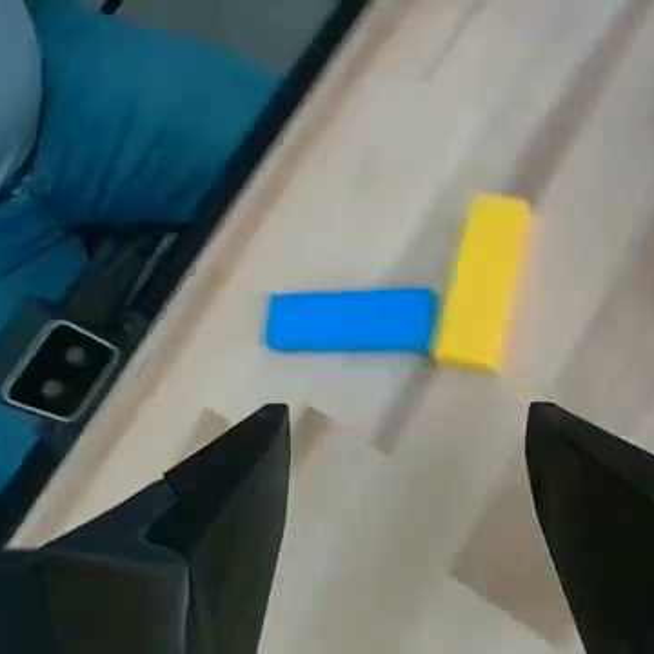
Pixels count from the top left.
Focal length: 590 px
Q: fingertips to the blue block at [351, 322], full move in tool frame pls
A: 0.4 inches to the left / 1.2 inches down / 5.6 inches forward.
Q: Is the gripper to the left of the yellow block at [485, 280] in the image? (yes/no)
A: Yes.
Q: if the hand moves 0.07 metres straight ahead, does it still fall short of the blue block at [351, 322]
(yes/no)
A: Yes.
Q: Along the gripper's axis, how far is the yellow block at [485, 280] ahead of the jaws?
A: Approximately 5.4 inches.
